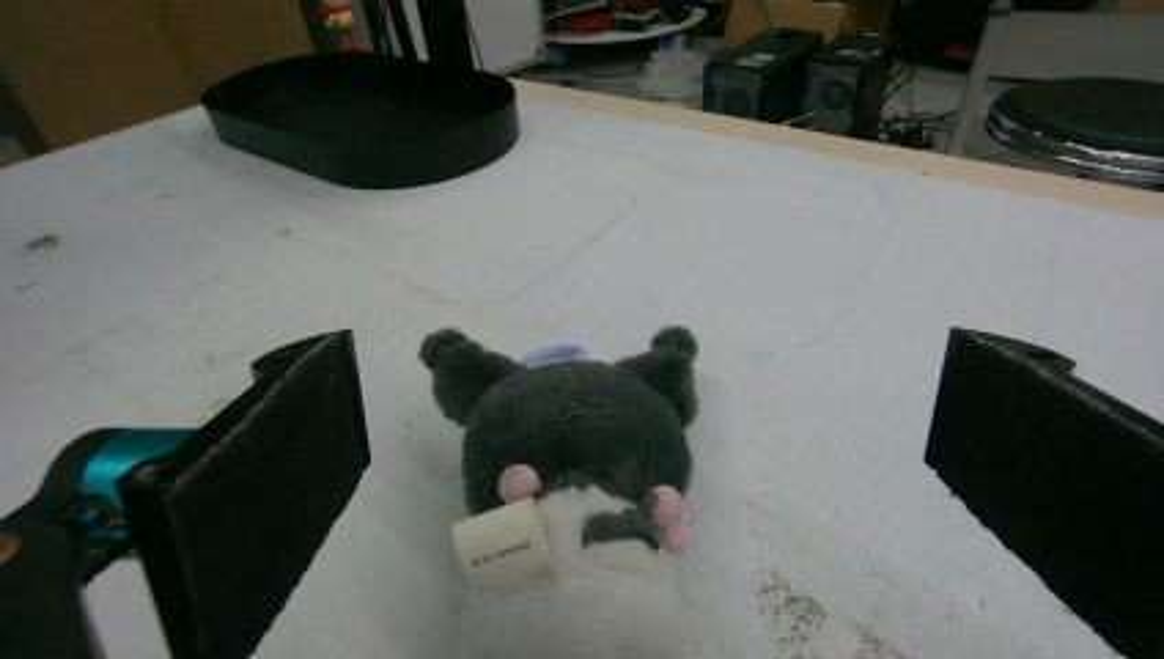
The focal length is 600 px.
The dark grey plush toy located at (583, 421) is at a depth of 151 mm.
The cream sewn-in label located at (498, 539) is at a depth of 120 mm.
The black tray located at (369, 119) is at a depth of 489 mm.
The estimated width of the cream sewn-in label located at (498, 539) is 17 mm.
